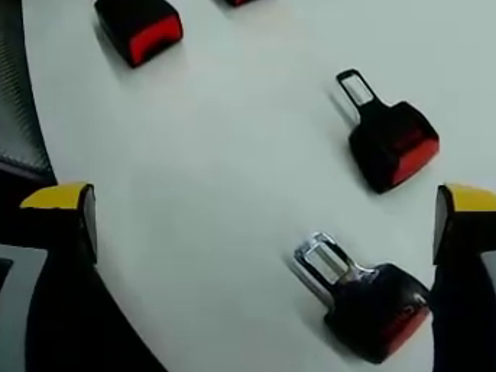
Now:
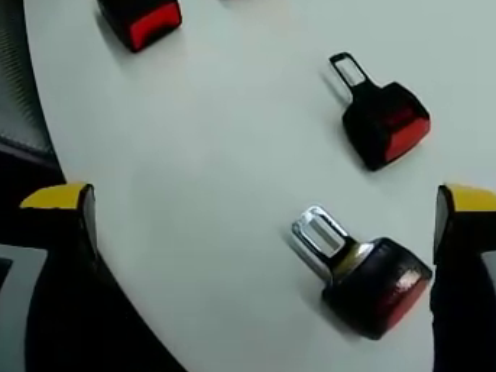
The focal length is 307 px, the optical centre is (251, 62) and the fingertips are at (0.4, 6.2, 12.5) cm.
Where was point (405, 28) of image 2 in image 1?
[412, 40]
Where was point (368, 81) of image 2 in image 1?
[376, 100]
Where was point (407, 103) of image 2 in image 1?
[416, 124]
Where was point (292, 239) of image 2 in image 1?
[295, 265]
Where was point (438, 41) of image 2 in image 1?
[446, 53]
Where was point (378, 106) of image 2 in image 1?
[386, 127]
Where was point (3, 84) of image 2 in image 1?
[0, 97]
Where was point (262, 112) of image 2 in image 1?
[266, 130]
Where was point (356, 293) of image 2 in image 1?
[359, 318]
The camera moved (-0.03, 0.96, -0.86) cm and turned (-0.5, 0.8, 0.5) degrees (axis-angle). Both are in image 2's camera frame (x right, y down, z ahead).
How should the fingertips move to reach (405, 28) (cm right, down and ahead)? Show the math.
In image 1: (412, 40)
Lens distortion: too large to triangulate
Depth: about 28.8 cm
Right of the camera: about 15.9 cm
Down from the camera: about -3.5 cm
Offset = (right, down, depth) - fingertips = (15.9, -3.5, 28.8) - (0.4, 6.2, 12.5) = (15.5, -9.7, 16.3) cm
Between the fingers? no
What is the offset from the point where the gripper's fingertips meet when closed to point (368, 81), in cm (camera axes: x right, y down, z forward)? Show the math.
In image 1: (376, 100)
Lens distortion: small
Corrected for the turn = (376, 100) rotated by (0.5, -0.8, -0.5) degrees = (371, 96)
Parallax in y = 96 - 81 = 15 px
Pixels from centre = 96 - 62 = 34 px
Depth = (focal length * move down - pixels from centre * move ahead) / parallax = (307 * 0.96 - 34 * (-0.86)) / 15 = (294.72 - (-29.24)) / 15 = 323.96 / 15 = 21.6 cm
Right of the camera: about 8.6 cm
Down from the camera: about 1.4 cm
Offset = (right, down, depth) - fingertips = (8.6, 1.4, 21.6) - (0.4, 6.2, 12.5) = (8.2, -4.8, 9.1) cm
Between the fingers? no
